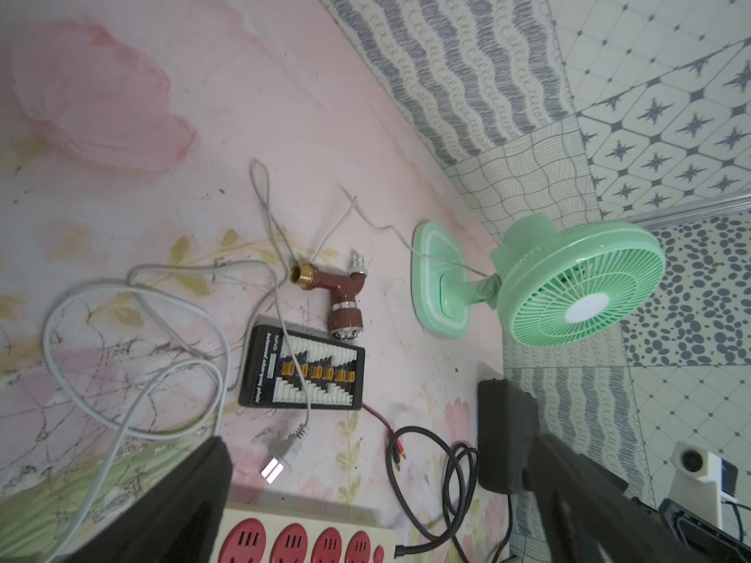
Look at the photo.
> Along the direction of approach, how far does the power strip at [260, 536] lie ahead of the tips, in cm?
7.2 cm
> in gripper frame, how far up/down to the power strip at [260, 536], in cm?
down: 19.6 cm
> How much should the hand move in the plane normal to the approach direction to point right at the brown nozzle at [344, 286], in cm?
left: 4.3 cm and down: 9.4 cm
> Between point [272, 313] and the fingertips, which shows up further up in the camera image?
point [272, 313]
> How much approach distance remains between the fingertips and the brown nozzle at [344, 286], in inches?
10.6 in
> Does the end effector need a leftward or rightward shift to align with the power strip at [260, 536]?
left
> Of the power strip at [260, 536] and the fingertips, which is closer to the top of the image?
the fingertips
